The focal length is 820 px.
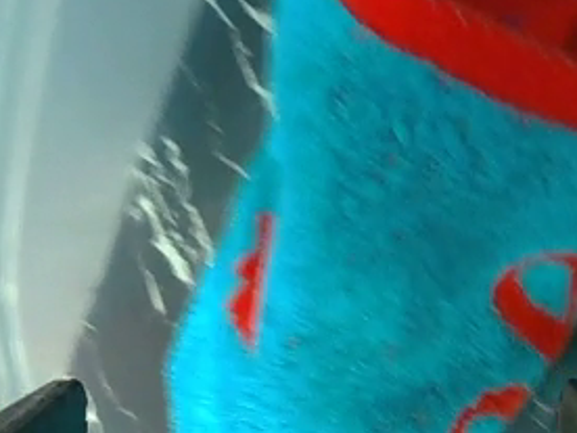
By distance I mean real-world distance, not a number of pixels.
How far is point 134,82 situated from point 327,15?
15.4 cm

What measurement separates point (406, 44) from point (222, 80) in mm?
145

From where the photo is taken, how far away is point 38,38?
245 mm

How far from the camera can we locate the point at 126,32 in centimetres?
25.3

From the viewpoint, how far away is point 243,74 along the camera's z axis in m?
0.251

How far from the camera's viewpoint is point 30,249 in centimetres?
31.1

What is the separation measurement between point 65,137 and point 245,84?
2.60 inches

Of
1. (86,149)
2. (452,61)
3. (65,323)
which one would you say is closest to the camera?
(452,61)

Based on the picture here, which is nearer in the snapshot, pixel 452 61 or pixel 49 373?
pixel 452 61

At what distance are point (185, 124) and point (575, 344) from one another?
149 mm

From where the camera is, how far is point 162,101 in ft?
0.923

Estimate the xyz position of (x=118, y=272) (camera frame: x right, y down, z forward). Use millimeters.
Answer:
(-68, 23, 332)

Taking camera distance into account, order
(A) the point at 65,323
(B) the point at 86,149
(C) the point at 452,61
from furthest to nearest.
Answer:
(A) the point at 65,323 > (B) the point at 86,149 > (C) the point at 452,61

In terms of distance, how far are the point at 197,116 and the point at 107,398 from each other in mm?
157

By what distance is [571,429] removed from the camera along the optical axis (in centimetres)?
13.8

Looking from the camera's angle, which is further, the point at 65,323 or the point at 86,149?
the point at 65,323

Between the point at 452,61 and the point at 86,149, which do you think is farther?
the point at 86,149

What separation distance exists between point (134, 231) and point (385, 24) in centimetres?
21.1

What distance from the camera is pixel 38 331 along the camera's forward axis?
35.4cm

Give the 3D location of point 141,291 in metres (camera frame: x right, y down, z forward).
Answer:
(-0.058, 0.030, 0.323)

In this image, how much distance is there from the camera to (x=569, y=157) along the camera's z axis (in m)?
0.124

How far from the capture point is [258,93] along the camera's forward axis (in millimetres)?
248

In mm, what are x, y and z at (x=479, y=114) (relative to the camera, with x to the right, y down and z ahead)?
(28, -15, 121)
